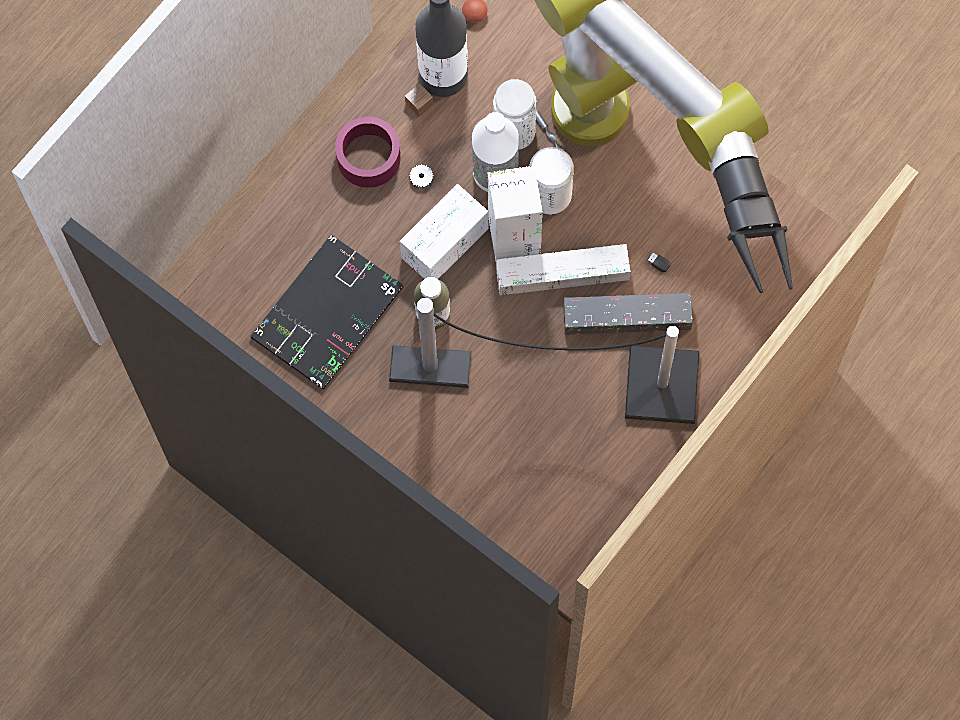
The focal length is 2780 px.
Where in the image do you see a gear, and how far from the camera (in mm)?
(421, 181), 4246 mm

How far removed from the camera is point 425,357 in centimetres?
408.8

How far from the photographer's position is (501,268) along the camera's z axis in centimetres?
417.7

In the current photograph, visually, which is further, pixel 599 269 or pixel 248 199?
pixel 248 199

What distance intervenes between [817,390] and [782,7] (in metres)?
0.753

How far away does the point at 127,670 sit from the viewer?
471.0 cm

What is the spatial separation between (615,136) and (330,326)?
531mm

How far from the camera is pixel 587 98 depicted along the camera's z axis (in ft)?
13.488

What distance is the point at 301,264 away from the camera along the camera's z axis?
4223 mm

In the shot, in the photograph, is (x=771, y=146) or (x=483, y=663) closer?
(x=483, y=663)

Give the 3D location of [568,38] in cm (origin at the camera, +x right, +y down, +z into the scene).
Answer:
(12.8, -46.6, 402.5)

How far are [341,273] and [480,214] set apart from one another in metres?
0.233

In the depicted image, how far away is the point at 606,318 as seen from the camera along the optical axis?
415.6 centimetres

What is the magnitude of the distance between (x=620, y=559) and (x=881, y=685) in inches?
40.30

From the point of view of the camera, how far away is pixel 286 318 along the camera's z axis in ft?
13.735

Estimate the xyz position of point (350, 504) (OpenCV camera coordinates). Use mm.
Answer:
(-180, 201, 3871)

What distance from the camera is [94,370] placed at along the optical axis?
15.953 ft
